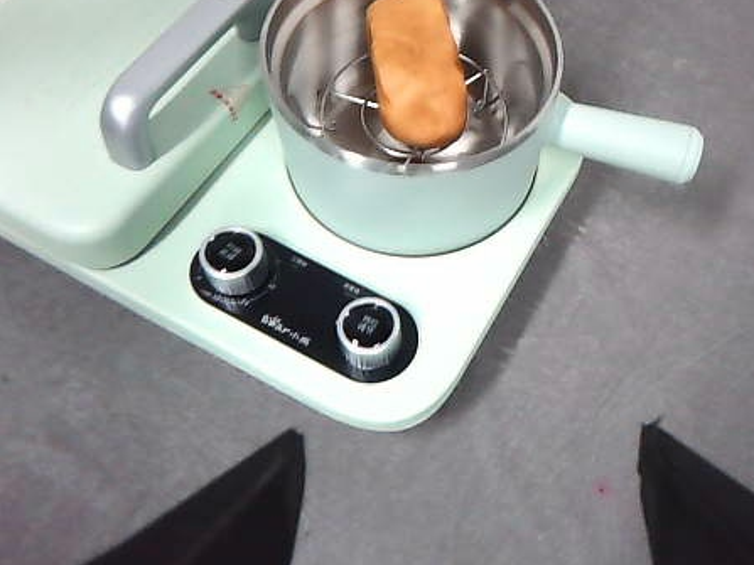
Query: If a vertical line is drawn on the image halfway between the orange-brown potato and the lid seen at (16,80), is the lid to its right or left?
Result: left
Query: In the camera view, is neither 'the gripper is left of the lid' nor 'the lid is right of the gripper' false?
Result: no
